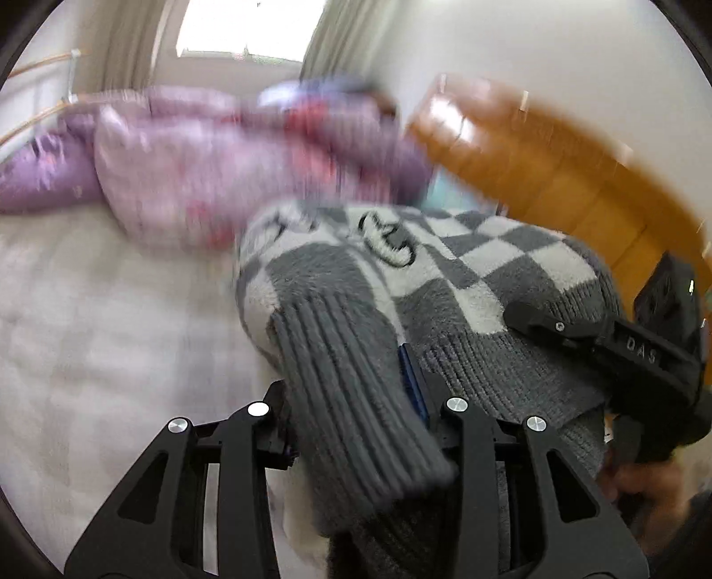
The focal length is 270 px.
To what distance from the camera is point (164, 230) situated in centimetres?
37.7

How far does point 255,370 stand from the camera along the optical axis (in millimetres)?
300

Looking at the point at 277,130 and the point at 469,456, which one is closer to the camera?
the point at 469,456

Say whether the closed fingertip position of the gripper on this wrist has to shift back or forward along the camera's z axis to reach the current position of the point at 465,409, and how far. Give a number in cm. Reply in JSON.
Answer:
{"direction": "back", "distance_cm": 5.6}

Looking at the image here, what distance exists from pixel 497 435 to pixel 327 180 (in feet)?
1.675

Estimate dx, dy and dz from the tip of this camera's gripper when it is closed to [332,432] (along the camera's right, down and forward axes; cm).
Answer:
(-0.5, 0.7, -5.8)

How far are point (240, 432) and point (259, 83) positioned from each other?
2.916 metres

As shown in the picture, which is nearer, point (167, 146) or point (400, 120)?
point (167, 146)

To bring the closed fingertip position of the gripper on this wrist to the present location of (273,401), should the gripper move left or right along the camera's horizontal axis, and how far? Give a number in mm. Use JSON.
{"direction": "left", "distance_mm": 26}

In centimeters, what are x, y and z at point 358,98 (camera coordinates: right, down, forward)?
(4.9, -133.7, 157.0)

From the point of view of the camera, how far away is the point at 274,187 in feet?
1.483

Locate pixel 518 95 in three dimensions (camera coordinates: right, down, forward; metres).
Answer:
(0.633, -0.742, 0.691)

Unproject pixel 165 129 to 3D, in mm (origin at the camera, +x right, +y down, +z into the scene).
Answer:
(-405, -349, 414)

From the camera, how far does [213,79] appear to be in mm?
1770

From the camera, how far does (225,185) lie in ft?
1.367

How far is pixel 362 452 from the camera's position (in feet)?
0.226

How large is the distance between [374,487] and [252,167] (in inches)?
19.80

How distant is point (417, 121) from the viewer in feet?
4.114

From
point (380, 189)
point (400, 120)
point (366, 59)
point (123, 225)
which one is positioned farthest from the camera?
point (366, 59)

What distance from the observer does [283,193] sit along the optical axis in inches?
18.11

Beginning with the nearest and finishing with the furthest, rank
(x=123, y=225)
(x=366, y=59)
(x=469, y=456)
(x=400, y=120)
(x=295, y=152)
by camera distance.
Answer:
(x=469, y=456) < (x=123, y=225) < (x=295, y=152) < (x=400, y=120) < (x=366, y=59)

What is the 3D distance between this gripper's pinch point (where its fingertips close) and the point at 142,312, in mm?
321

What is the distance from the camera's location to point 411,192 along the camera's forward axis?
25.54 inches

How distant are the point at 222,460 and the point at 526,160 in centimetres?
101.5

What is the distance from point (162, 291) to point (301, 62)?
2733 millimetres

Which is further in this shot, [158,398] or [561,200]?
[561,200]

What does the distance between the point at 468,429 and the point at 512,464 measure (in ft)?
0.072
